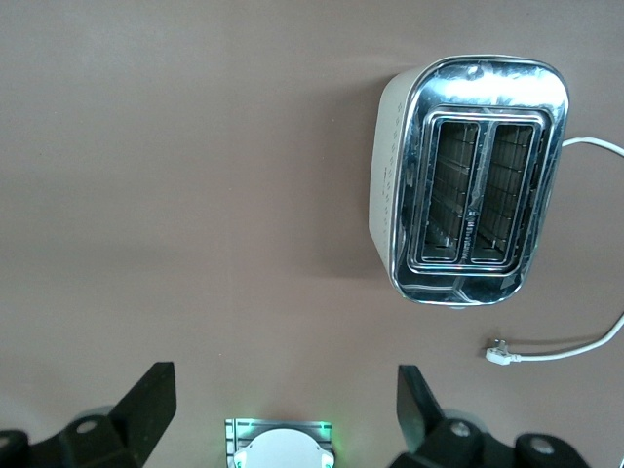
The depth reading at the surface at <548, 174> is 35.8 cm.
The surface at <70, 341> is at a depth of 62.7 cm.
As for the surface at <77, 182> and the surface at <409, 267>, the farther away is the surface at <77, 182>.
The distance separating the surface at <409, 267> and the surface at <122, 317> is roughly 47.9 cm.
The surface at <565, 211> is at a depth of 56.0 cm.
